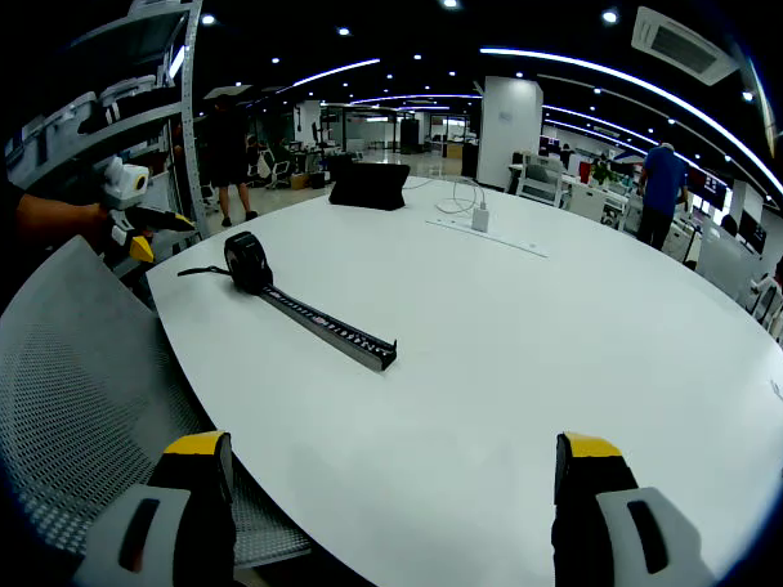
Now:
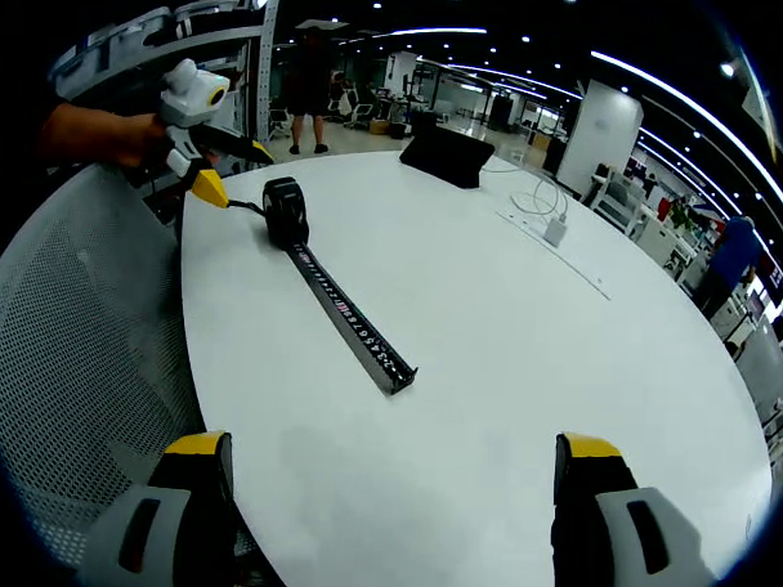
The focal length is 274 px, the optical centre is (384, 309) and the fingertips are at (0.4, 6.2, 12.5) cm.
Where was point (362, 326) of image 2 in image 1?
[341, 328]
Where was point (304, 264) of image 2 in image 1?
[276, 300]
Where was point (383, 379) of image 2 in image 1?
[371, 361]
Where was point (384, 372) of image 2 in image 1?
[371, 355]
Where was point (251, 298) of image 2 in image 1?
[239, 337]
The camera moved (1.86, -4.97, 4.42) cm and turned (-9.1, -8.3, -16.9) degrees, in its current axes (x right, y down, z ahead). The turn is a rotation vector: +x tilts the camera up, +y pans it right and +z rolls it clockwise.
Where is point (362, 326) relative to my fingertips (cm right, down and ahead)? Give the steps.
Same point in image 1: (341, 328)
Lens distortion: small
Without the rotation = (341, 328) rotated by (9.1, 8.3, 16.9) degrees = (383, 278)
Parallax in y = 278 - 326 = -48 px
Pixels from centre = 278 - 309 = -31 px
Depth = (focal length · move down - pixels from centre · move ahead) / parallax = (274 · (-4.97) - (-31) · 4.42) / (-48) = (-1361.78 - (-137.02)) / (-48) = -1224.76 / (-48) = 25.5 cm
Right of the camera = (x - centre x) · depth / focal length = (362 - 384) · 25.5 / 274 = -2.0 cm
Down from the camera = (y - centre y) · depth / focal length = (326 - 309) · 25.5 / 274 = 1.6 cm
Offset = (right, down, depth) - fingertips = (-2.0, 1.6, 25.5) - (0.4, 6.2, 12.5) = (-2.4, -4.6, 13.0) cm
Is that point where the fingertips would close? no
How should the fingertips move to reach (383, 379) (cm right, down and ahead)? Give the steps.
Same point in image 1: (371, 361)
Lens distortion: small
Without the rotation = (371, 361) rotated by (9.1, 8.3, 16.9) degrees = (402, 317)
Parallax in y = 317 - 379 = -62 px
Pixels from centre = 317 - 309 = 8 px
Depth = (focal length · move down - pixels from centre · move ahead) / parallax = (274 · (-4.97) - 8 · 4.42) / (-62) = (-1361.78 - 35.36) / (-62) = -1397.14 / (-62) = 22.5 cm
Right of the camera = (x - centre x) · depth / focal length = (383 - 384) · 22.5 / 274 = -0.1 cm
Down from the camera = (y - centre y) · depth / focal length = (379 - 309) · 22.5 / 274 = 5.7 cm
Offset = (right, down, depth) - fingertips = (-0.1, 5.7, 22.5) - (0.4, 6.2, 12.5) = (-0.5, -0.5, 10.0) cm
Is that point where the fingertips would close? no
